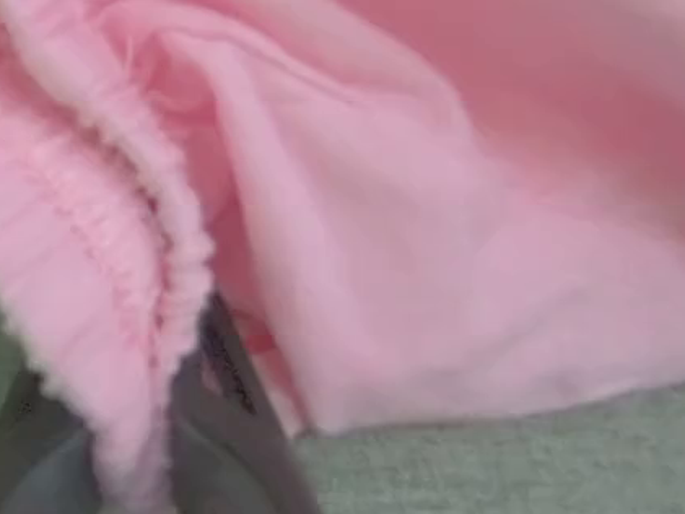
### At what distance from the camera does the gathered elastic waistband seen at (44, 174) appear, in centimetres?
Approx. 8.9 centimetres

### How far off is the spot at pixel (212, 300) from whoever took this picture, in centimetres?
Approx. 9.6 centimetres

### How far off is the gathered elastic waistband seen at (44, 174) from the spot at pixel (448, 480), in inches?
Approx. 2.7 inches

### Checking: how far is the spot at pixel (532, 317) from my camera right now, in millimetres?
Approx. 126 millimetres

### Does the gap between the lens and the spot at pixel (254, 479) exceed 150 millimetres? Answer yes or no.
No

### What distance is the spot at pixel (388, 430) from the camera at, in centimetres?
Approx. 11.5 centimetres

